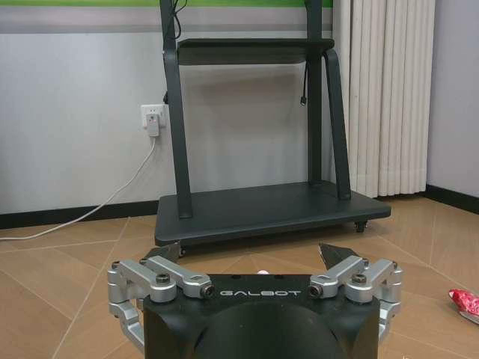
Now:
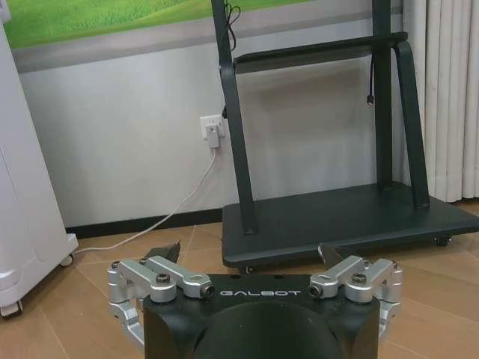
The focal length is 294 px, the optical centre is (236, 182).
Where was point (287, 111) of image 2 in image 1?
[228, 106]
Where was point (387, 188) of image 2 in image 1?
[316, 184]
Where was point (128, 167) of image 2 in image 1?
[57, 152]
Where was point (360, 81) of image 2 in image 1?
[295, 85]
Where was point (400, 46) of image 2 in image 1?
[329, 53]
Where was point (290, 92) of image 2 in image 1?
[232, 89]
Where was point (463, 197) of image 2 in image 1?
[379, 194]
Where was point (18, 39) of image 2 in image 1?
out of view
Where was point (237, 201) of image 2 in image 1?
[174, 192]
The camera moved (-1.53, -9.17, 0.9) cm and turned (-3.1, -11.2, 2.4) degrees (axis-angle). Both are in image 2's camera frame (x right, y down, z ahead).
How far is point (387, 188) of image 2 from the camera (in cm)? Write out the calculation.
Same point in image 1: (316, 184)
Lens distortion: small
Corrected for the turn = (316, 184) rotated by (3.1, 11.2, -2.4) degrees = (382, 163)
Shift in y = 163 − 188 = -25 px
Pixels from centre = 163 − 182 = -19 px
Depth = (focal length × move down − pixels from centre × move ahead) / shift = (294 × (-9.17) − (-19) × 0.9) / (-25) = (-2695.98 − (-17.1)) / (-25) = -2678.88 / (-25) = 107.2 cm
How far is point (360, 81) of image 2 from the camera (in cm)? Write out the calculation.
Same point in image 1: (295, 85)
Lens distortion: small
Corrected for the turn = (295, 85) rotated by (3.1, 11.2, -2.4) degrees = (355, 57)
Shift in y = 57 − 81 = -24 px
Pixels from centre = 57 − 182 = -125 px
Depth = (focal length × move down − pixels from centre × move ahead) / shift = (294 × (-9.17) − (-125) × 0.9) / (-24) = (-2695.98 − (-112.5)) / (-24) = -2583.48 / (-24) = 107.6 cm
